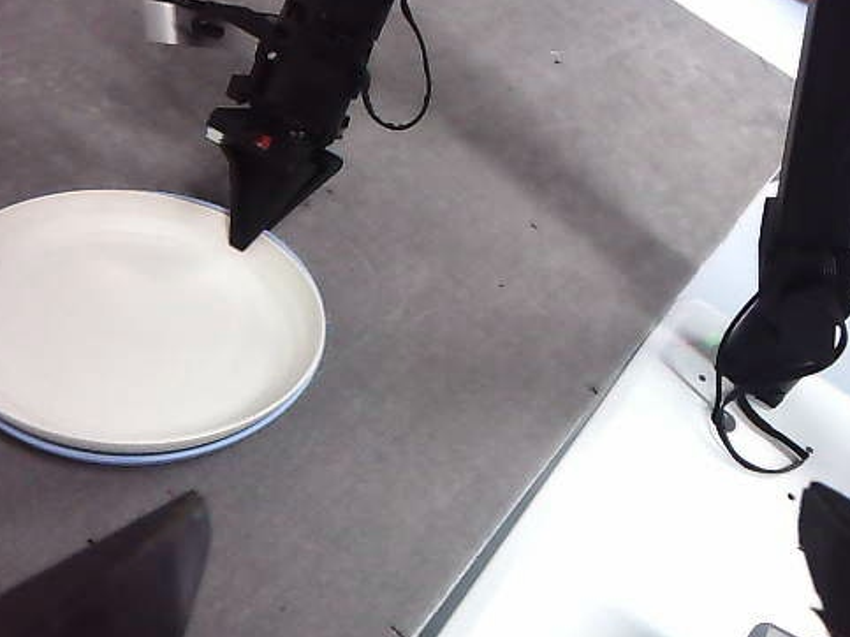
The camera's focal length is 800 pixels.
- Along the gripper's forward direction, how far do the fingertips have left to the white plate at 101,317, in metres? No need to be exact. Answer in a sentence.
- The axial distance from the jaws to the white plate at 101,317 is 0.34 metres.
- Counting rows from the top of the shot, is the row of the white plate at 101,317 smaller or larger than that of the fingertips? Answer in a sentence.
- The row number is smaller for the white plate at 101,317.
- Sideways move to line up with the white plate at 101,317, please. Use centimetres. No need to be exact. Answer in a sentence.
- Lining my fingers up with the white plate at 101,317 takes a sideways move of 24 centimetres to the left.
